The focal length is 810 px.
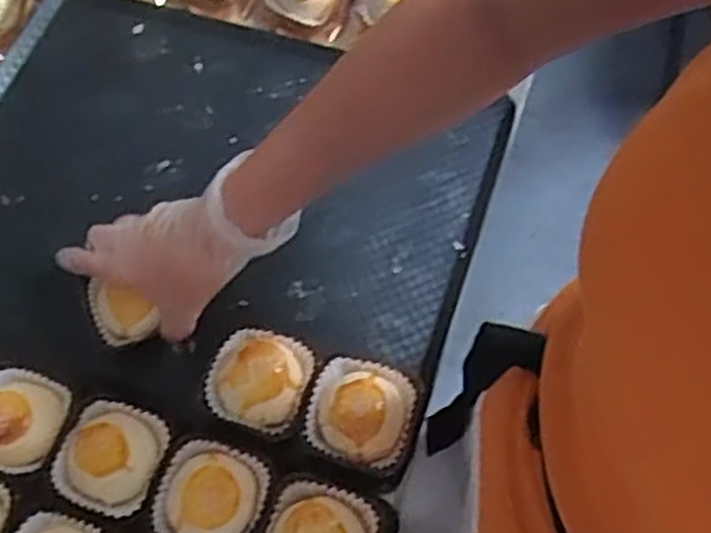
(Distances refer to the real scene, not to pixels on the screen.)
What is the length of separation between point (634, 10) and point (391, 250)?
317 millimetres

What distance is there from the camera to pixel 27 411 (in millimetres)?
542

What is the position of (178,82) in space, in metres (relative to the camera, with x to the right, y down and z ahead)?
(-0.158, -0.164, 0.707)

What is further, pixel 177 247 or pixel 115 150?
pixel 115 150

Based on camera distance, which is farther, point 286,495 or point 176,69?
point 176,69

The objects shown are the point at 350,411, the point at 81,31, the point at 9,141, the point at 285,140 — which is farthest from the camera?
the point at 81,31

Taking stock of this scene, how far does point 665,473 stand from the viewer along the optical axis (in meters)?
0.271

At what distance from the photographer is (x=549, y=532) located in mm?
384

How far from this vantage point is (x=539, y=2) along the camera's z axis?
0.381 meters

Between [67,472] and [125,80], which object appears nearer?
[67,472]

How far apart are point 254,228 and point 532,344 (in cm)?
17.8

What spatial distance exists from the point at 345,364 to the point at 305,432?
54 millimetres

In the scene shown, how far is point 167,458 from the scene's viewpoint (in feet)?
1.752

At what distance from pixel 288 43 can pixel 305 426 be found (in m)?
0.356

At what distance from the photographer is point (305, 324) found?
609mm

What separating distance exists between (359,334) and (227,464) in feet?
0.462

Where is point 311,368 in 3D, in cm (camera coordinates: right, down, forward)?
(-3.1, 7.1, 56.5)

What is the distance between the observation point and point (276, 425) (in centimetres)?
54.9

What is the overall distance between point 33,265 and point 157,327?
0.130m

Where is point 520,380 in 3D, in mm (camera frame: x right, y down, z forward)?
(84, 59, 424)

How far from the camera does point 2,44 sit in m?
0.728

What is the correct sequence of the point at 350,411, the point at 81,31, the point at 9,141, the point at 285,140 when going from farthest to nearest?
the point at 81,31
the point at 9,141
the point at 350,411
the point at 285,140

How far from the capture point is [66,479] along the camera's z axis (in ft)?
1.721
